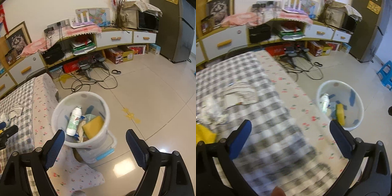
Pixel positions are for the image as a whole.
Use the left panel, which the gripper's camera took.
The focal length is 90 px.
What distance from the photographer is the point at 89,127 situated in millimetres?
308

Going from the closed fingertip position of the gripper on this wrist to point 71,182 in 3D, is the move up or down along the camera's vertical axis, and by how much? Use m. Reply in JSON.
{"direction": "down", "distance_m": 0.153}

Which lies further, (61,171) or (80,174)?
(80,174)

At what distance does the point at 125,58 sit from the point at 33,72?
38.44 inches

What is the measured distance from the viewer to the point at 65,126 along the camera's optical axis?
0.337m

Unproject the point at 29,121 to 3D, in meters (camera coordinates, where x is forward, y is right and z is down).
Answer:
(0.259, -0.248, 0.080)

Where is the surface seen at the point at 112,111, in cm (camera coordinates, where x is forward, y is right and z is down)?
(62.2, 9.6, 9.0)

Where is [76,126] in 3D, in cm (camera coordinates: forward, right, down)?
(33.2, -8.1, 10.9)

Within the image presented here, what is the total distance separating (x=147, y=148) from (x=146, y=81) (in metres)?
0.859

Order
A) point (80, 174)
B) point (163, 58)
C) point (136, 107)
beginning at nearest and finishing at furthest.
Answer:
point (80, 174)
point (136, 107)
point (163, 58)

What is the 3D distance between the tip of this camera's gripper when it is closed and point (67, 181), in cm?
16.2

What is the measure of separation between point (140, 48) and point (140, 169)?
1367mm

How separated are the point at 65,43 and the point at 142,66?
0.927 m

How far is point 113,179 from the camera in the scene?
348mm

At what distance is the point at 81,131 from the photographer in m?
0.337

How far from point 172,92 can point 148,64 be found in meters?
0.475

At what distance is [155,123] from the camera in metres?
0.524

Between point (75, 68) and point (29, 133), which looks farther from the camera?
point (75, 68)

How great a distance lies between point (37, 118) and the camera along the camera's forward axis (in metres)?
0.272

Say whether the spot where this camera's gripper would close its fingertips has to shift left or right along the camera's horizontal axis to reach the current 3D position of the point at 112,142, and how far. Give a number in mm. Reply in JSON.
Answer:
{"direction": "right", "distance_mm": 70}

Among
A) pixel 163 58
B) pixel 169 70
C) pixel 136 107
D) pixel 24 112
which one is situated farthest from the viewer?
pixel 163 58

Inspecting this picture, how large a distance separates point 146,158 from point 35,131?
0.311m

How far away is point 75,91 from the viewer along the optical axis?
781 mm

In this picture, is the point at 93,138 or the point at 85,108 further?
the point at 85,108

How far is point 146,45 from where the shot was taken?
3.585 ft

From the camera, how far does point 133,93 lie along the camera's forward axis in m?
0.705

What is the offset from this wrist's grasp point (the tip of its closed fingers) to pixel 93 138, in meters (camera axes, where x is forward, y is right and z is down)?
(0.093, -0.009, 0.055)
